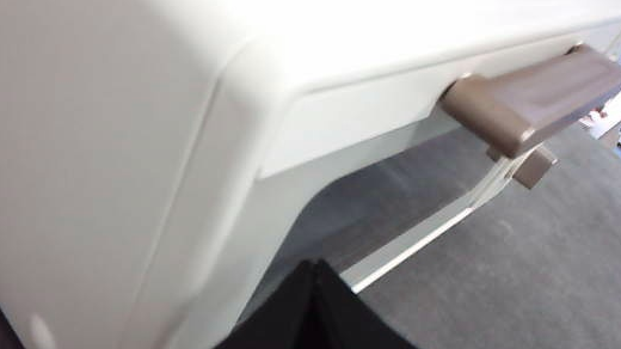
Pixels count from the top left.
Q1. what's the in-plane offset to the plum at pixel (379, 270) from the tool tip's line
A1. I can't find the plum in this picture.

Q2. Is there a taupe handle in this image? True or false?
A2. True.

